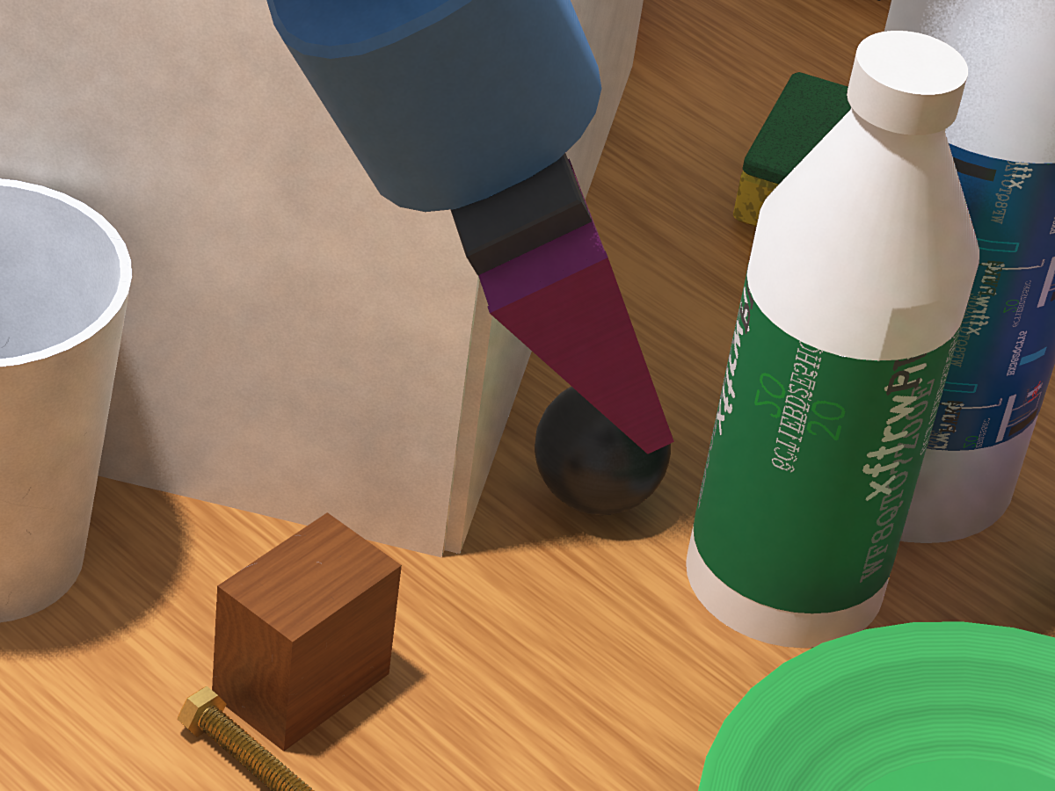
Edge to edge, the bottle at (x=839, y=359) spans 62mm.
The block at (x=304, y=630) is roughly 65mm across.
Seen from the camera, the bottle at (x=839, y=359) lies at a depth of 731mm.
